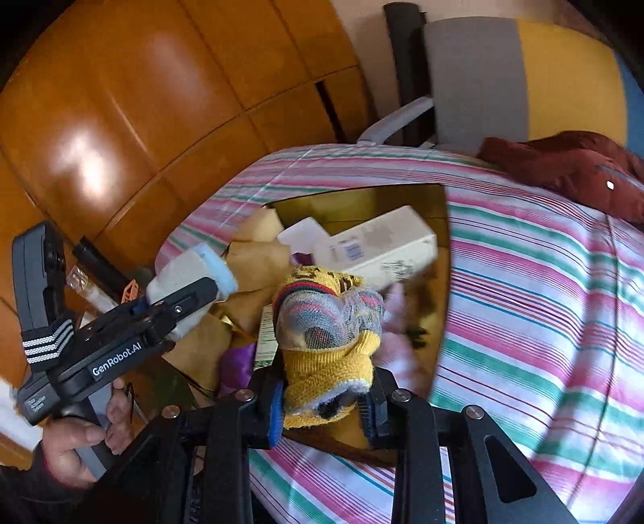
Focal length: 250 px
**Question:** what is distance of the surface at 433,392 to the camera
[1] 32cm
[2] 17cm
**Answer:** [2] 17cm

**Question:** Looking at this photo, is the surface at 444,184 farther from the camera than the surface at 377,374?
[1] No
[2] Yes
**Answer:** [2] Yes

**Question:** What depth would a depth sensor at the camera report for the surface at 218,93?
[1] 125cm
[2] 245cm
[3] 64cm
**Answer:** [3] 64cm

**Question:** Please tell me the depth of the surface at 344,202 as seen from the camera.
[1] 20cm
[2] 13cm
[3] 32cm
[4] 8cm
**Answer:** [3] 32cm

**Question:** Estimate how far from the lens the surface at 508,324 is.
[1] 17cm
[2] 34cm
**Answer:** [1] 17cm

**Question:** depth from camera for the surface at 385,332
[1] 18cm
[2] 8cm
**Answer:** [1] 18cm

**Question:** Let me check the distance from the surface at 444,184 to the surface at 218,93.
[1] 83cm
[2] 51cm
**Answer:** [1] 83cm

